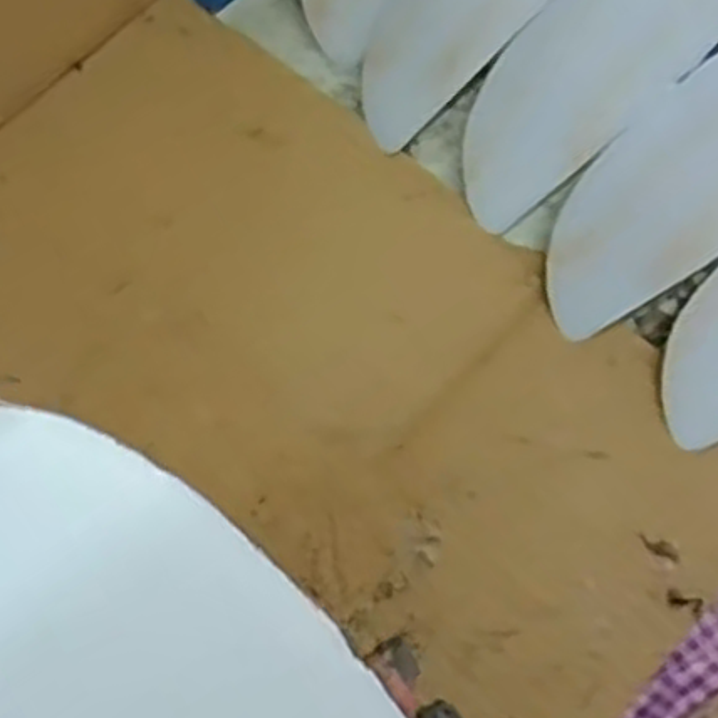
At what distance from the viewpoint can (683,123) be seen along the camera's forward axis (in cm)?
49.3

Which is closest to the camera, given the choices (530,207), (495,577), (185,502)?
(185,502)

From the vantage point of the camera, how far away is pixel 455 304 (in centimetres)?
50.2

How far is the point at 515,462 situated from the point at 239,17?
11.02 inches

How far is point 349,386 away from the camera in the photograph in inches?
19.13

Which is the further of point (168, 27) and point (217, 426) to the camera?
point (168, 27)

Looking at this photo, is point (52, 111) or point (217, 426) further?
point (52, 111)

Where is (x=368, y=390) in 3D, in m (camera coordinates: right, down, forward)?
(0.003, 0.013, 0.487)

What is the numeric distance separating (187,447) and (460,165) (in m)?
0.194

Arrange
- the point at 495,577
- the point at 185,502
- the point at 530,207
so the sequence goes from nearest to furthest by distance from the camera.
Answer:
the point at 185,502 → the point at 495,577 → the point at 530,207

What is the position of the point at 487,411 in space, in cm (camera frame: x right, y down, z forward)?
(5.6, 2.2, 48.8)

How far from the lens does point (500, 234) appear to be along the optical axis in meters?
0.517

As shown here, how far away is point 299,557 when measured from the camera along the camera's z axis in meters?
0.452

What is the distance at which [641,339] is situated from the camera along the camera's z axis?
500 mm

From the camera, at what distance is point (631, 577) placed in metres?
0.459

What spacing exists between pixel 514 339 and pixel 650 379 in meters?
0.060

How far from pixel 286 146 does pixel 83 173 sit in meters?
0.102

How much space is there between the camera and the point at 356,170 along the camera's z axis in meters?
0.522

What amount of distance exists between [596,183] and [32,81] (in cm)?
28.4

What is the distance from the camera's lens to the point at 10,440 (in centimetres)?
23.7

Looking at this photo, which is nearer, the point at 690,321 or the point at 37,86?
the point at 690,321

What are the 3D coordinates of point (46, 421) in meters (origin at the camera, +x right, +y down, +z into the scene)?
(-0.071, 0.014, 0.242)

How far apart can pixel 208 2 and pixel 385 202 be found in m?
0.174
